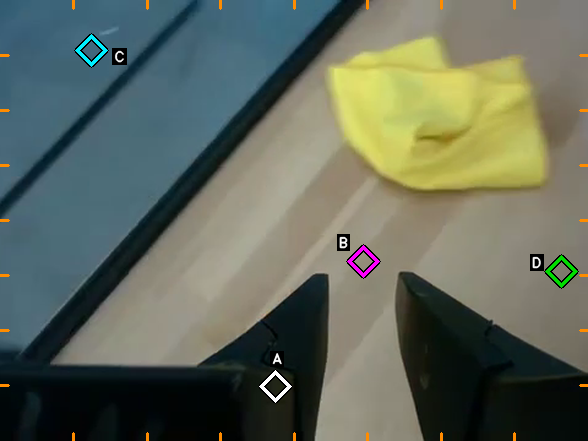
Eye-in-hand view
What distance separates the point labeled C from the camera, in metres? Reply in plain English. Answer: Its depth is about 1.909 m.
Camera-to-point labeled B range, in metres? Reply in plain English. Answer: 0.388 m or so.
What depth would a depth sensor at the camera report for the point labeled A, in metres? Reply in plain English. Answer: Around 0.048 m.
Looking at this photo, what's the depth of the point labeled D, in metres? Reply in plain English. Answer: About 0.339 m.
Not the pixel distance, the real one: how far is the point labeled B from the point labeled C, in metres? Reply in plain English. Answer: About 1.996 m apart.
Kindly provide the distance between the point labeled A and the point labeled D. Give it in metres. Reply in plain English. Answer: About 0.382 m.
